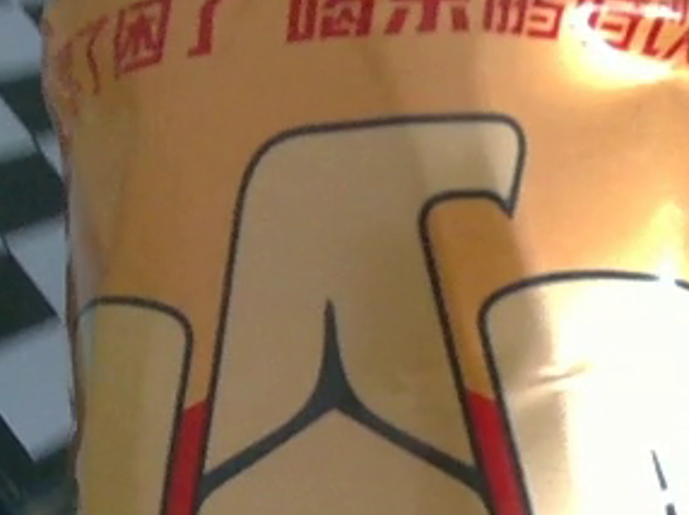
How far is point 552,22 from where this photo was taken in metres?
0.061

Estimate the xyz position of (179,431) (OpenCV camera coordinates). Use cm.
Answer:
(-1.0, 1.1, 6.1)

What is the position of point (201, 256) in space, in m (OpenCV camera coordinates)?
(-0.009, 0.000, 0.063)

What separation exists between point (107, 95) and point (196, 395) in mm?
23

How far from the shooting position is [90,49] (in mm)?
70

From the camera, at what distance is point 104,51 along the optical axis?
2.72 inches

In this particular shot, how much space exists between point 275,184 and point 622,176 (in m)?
0.022

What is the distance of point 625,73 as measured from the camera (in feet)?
0.204

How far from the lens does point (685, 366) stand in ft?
0.194

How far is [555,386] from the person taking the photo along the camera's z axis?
0.187ft

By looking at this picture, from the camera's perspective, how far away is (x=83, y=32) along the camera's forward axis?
0.071m

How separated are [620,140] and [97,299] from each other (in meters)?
0.037

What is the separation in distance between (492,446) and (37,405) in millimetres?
313

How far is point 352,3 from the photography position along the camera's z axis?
0.203 ft

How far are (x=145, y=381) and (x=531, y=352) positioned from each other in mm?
25

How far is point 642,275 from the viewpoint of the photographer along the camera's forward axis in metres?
0.059

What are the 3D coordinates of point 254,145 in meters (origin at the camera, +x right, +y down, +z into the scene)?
(-0.006, -0.007, 0.062)
